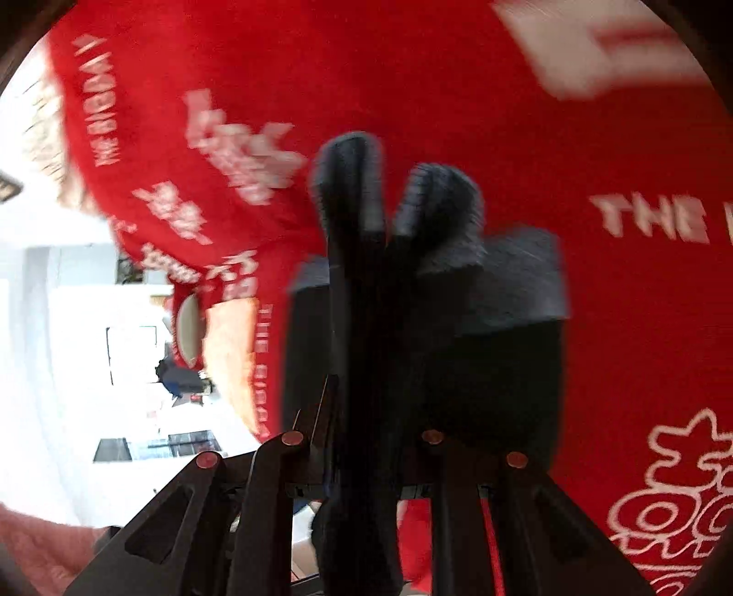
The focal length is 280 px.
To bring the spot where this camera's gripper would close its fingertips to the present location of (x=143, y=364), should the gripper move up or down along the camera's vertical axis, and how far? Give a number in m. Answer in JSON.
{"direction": "down", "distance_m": 0.765}

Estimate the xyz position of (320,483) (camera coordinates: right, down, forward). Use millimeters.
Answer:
(-10, 45, 65)

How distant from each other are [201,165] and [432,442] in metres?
0.391

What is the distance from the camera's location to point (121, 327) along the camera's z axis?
305.4 centimetres

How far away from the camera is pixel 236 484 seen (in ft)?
0.199

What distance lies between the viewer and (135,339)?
3.287 meters

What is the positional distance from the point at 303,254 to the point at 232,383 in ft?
1.480

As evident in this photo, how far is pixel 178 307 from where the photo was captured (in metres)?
1.410

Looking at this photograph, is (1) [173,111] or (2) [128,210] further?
(2) [128,210]

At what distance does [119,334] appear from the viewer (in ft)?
10.029

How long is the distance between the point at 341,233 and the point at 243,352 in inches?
23.54

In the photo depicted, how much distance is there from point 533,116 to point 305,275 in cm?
22.7

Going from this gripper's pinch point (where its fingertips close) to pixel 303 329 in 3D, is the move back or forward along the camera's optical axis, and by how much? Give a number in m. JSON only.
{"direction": "forward", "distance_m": 0.116}

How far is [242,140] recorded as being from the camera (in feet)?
0.708

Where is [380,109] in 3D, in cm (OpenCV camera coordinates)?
(1.4, -13.9, 15.7)

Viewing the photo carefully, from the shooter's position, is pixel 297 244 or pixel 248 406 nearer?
pixel 297 244

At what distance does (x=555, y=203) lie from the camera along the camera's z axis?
144mm

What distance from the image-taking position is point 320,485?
0.065m

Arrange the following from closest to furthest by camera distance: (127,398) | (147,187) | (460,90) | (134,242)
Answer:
(460,90)
(147,187)
(134,242)
(127,398)

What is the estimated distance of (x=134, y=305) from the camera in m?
3.119

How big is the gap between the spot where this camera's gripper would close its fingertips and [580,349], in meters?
0.131

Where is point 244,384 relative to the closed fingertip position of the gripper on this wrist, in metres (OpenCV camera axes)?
(-0.276, 0.134, 0.491)

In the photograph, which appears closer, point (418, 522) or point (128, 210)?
point (418, 522)

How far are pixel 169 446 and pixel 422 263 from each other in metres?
4.816

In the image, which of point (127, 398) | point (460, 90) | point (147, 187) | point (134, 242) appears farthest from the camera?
point (127, 398)

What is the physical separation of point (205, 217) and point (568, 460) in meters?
0.599

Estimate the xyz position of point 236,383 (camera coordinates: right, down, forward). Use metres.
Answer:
(-0.318, 0.180, 0.666)
